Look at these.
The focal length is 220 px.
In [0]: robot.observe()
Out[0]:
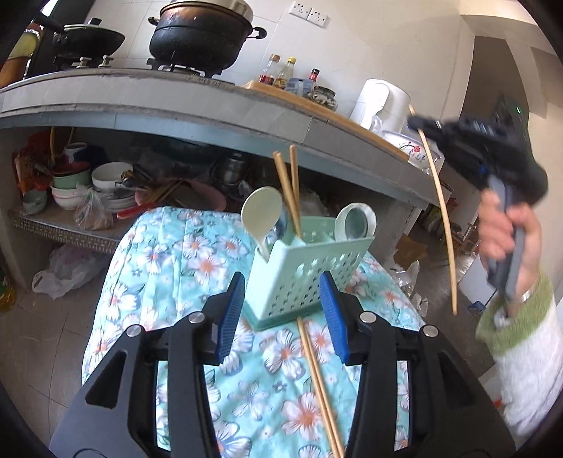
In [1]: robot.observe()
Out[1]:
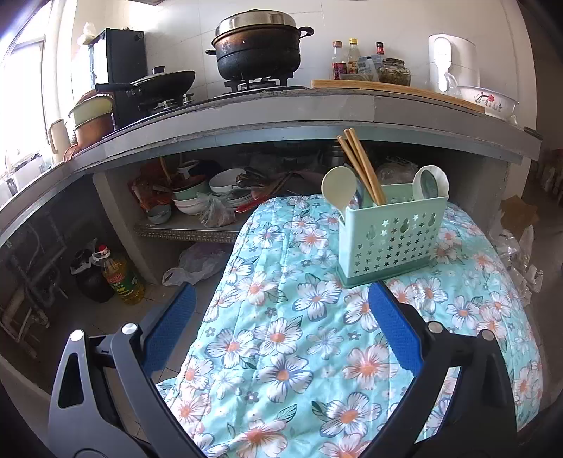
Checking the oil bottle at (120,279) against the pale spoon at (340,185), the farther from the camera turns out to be the oil bottle.
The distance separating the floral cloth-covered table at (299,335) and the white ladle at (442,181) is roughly 32 cm.
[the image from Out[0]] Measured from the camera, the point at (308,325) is 30 cm away.
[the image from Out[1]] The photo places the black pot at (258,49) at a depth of 46 cm.
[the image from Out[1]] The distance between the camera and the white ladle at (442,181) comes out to 27 cm.
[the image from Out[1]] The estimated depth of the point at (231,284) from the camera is 36 cm.
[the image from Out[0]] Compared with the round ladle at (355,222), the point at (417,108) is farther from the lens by 69 cm.
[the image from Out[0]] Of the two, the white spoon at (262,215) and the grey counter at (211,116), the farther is the grey counter.
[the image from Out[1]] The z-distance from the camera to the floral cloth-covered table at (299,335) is 27 cm.
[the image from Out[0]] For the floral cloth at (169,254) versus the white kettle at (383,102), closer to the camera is the floral cloth.
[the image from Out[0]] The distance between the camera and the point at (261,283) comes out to 26 cm.
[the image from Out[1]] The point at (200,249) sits 112 cm from the camera.
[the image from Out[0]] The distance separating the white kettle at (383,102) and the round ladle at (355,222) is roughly 64 cm.
